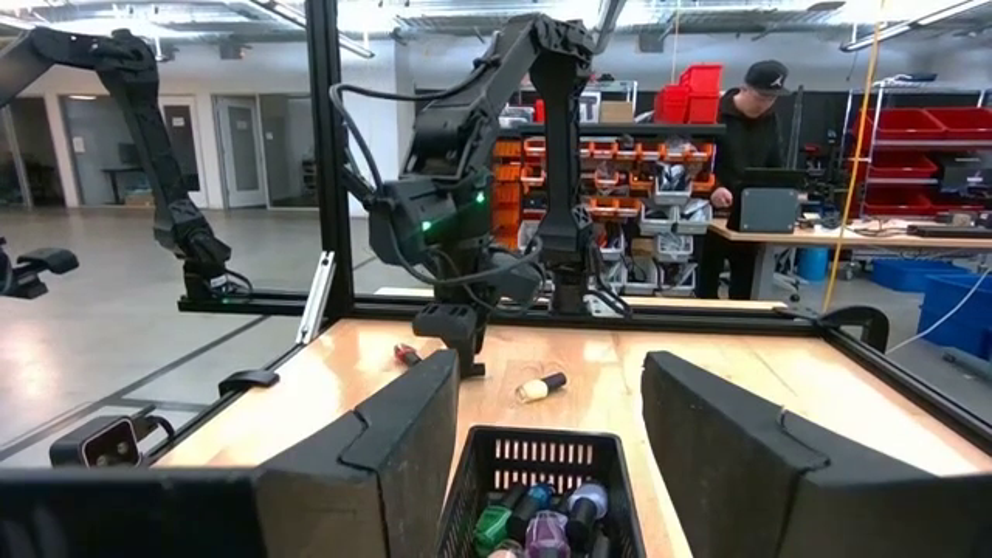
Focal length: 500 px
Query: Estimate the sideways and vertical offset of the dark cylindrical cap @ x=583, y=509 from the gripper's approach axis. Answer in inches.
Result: You'd move 1.9in right and 8.2in down.
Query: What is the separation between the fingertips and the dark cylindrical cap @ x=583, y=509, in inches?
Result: About 10.7in from the dark cylindrical cap @ x=583, y=509.
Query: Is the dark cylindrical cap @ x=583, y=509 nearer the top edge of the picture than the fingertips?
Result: No.
